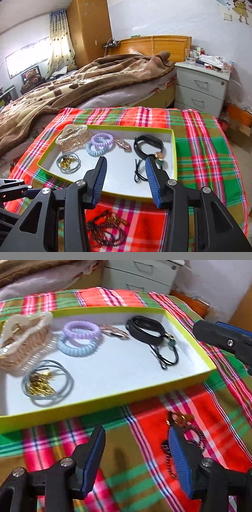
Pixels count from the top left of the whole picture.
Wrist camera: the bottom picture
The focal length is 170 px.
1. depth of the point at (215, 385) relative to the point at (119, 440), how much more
0.09 metres
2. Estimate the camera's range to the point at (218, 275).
0.95 metres
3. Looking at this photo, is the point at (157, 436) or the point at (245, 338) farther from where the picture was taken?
The point at (157, 436)
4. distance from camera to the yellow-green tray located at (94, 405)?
0.15 metres
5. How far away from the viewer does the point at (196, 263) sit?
0.94 metres
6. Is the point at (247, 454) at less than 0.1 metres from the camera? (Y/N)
N
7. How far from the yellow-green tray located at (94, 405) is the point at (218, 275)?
1.39 metres
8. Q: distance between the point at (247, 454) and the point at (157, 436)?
0.15 metres
